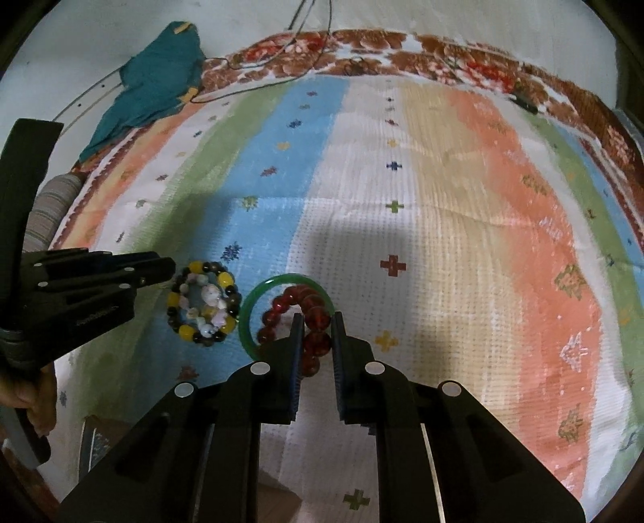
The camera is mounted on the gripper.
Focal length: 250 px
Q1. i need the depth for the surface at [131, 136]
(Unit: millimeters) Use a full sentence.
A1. The camera is separated from the surface at [131, 136] by 481 mm.

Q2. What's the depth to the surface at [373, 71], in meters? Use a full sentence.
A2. Seen from the camera, the surface at [373, 71] lies at a depth of 0.442 m.

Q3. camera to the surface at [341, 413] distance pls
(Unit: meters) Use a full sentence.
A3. The camera is separated from the surface at [341, 413] by 0.068 m.

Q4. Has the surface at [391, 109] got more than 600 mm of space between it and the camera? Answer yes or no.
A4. no

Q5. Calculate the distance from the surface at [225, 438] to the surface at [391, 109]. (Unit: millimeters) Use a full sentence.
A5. The straight-line distance between the surface at [225, 438] and the surface at [391, 109] is 419 mm.

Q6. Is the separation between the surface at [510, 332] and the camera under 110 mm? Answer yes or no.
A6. no

